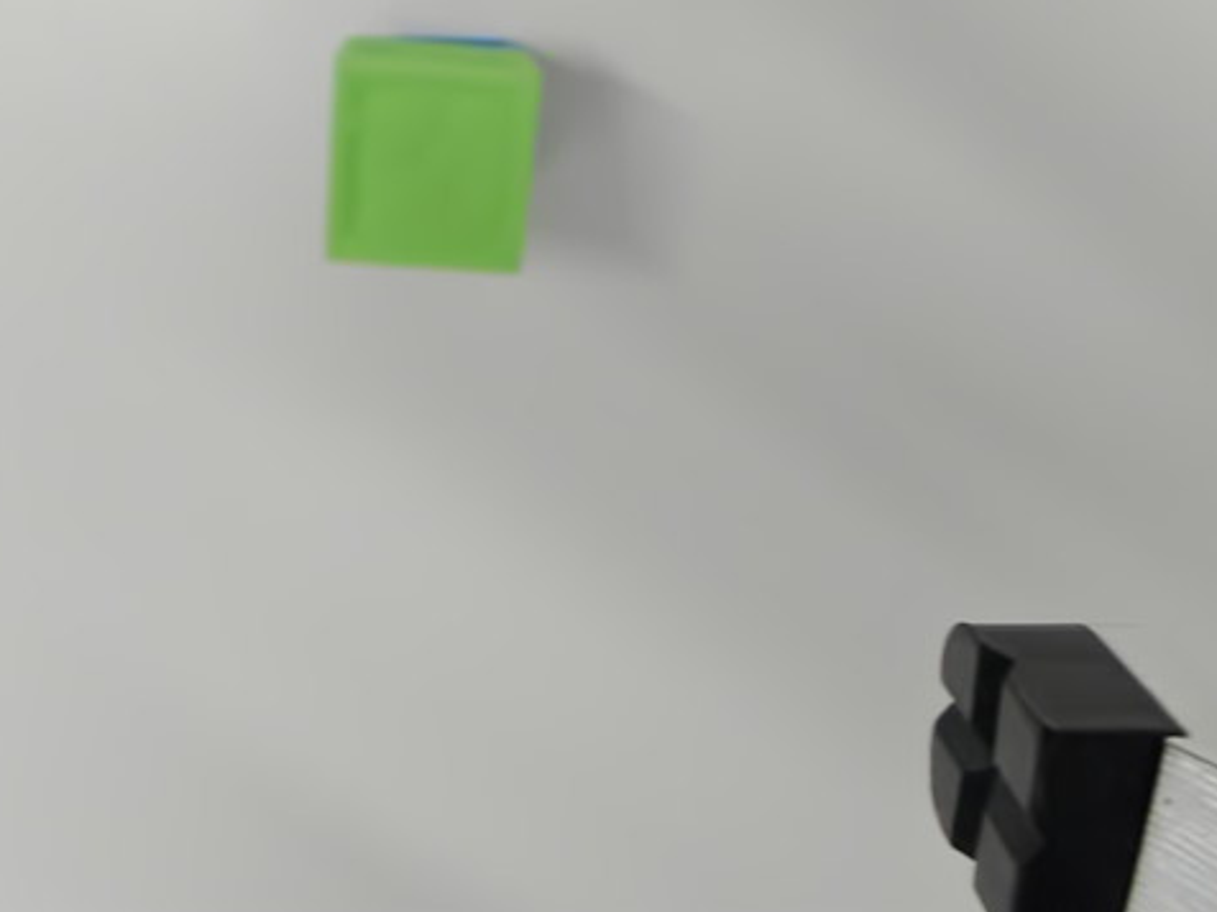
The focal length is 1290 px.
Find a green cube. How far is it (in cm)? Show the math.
Pixel: (435, 116)
Edges: (334, 147), (533, 159)
Apparent size = √((533 − 334)² + (159 − 147)²) = 199 px
Physical size ≈ 5.3 cm
Distance from the camera = focal length × physical size ÷ apparent size = 1290 × 5.3 ÷ 199 = 34.4 cm
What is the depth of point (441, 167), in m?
0.343
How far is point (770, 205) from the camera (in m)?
0.449
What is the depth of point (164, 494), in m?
0.481
